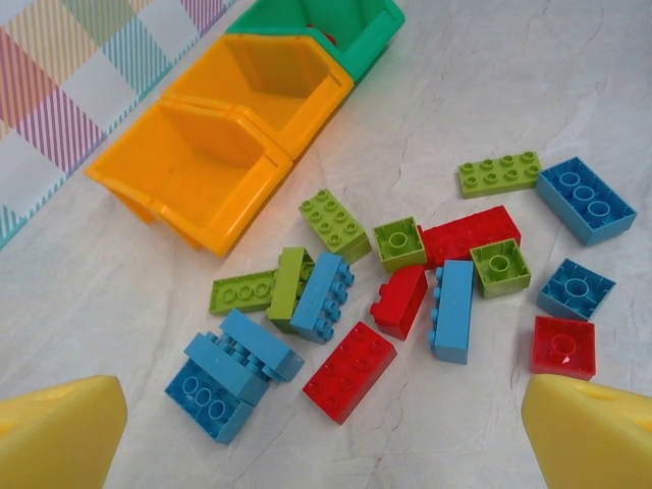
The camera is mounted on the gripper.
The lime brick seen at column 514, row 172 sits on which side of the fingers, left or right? right
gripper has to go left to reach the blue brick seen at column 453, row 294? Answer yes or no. no
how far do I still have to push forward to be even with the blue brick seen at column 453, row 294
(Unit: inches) around 6.2 inches
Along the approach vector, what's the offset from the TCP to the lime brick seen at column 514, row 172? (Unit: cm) around 25.2 centimeters
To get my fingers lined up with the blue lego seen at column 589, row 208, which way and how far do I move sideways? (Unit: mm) 190 millimeters right
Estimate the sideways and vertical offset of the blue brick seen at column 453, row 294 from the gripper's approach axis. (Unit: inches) 3.5 inches right / 2.9 inches down
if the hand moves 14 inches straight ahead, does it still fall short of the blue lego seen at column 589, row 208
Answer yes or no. no
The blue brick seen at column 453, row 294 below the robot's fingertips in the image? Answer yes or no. no
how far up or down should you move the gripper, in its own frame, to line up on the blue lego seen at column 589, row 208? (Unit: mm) 27 millimeters down
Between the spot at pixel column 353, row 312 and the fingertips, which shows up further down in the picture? the fingertips
